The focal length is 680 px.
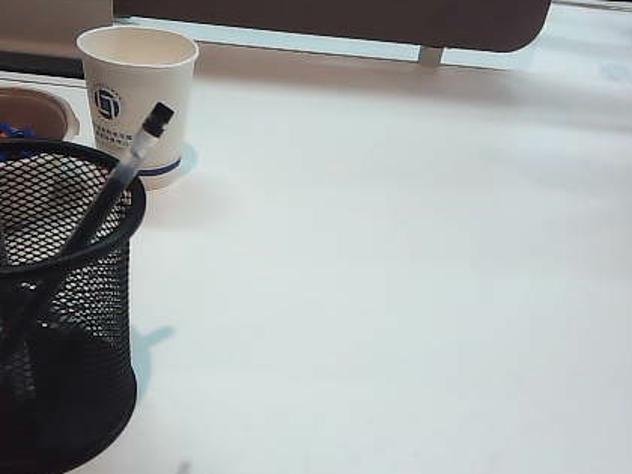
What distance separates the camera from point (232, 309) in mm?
345

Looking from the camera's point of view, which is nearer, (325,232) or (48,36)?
(325,232)

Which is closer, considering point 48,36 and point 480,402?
point 480,402

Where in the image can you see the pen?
(110, 194)

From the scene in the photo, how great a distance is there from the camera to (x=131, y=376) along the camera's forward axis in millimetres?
281

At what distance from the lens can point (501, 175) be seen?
52.1 cm

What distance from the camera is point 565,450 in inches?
11.71

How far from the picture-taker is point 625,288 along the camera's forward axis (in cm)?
41.1

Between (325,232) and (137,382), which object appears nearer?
(137,382)

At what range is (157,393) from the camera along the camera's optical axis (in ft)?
0.948

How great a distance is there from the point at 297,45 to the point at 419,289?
424 millimetres

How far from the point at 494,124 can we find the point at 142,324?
0.393 meters

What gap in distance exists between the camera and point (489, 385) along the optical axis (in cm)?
32.4

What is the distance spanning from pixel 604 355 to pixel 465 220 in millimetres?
131

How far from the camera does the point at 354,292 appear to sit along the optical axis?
1.216 feet

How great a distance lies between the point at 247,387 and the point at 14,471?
0.100m

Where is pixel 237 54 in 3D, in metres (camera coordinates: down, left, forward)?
(-0.182, 0.079, 0.682)

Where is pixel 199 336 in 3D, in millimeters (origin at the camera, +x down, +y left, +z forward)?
(48, 56, 324)
